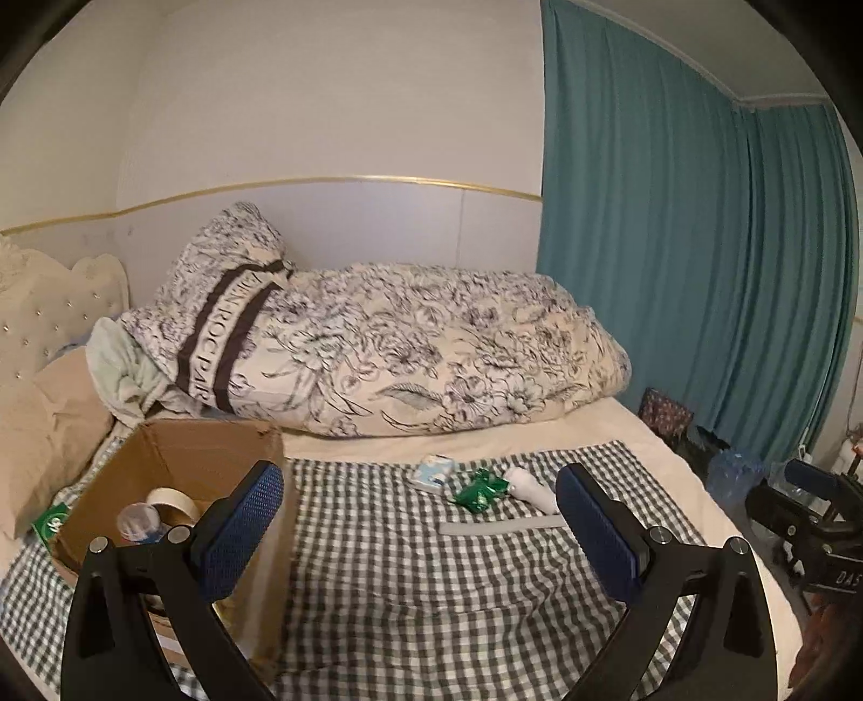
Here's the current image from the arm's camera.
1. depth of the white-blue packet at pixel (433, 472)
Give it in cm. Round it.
51 centimetres
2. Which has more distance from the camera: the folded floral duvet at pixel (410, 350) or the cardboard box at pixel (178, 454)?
the folded floral duvet
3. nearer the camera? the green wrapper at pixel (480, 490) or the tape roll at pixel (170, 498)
the tape roll
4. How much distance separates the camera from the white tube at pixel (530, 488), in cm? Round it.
46 centimetres
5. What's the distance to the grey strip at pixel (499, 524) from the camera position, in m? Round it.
0.43 metres
